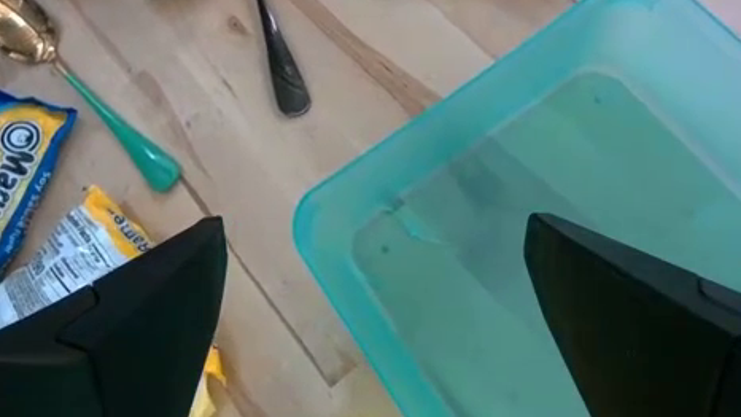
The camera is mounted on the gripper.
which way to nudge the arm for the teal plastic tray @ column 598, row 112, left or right Right
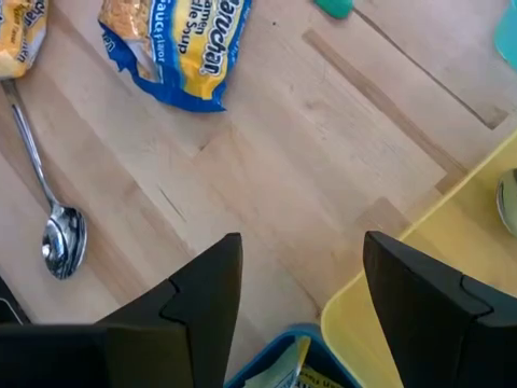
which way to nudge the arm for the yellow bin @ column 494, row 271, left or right Right
